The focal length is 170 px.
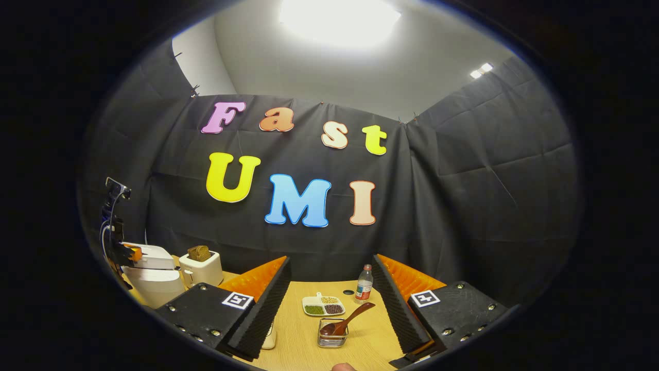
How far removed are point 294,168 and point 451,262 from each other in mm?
1077

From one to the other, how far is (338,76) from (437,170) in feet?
6.414

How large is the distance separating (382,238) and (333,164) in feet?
2.000

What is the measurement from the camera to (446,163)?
0.820 m

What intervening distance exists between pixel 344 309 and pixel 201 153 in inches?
47.42

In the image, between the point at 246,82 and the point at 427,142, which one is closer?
the point at 427,142

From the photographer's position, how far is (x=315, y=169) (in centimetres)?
98.8

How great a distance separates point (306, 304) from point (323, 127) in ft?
3.790

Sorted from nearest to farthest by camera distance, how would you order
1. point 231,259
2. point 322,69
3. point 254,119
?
point 231,259, point 254,119, point 322,69

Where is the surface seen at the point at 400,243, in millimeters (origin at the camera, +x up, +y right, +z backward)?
(-383, 416, -885)

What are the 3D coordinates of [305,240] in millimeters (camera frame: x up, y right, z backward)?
(-338, -144, -874)

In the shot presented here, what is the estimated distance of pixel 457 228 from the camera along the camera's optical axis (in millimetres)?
648

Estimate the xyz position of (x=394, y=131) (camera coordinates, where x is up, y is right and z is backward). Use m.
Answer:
(0.527, 0.524, -1.239)

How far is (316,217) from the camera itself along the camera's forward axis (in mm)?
918

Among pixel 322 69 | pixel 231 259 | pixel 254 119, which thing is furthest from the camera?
pixel 322 69

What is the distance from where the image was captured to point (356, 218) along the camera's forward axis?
962 mm

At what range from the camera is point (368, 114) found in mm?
1233

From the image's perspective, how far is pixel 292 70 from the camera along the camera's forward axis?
5.748ft

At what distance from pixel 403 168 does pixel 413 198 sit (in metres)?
0.257

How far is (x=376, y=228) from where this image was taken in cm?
97.4

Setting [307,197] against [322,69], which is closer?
[307,197]

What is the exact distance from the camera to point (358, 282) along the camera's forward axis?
1.805 feet

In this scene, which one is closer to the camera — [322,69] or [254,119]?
[254,119]
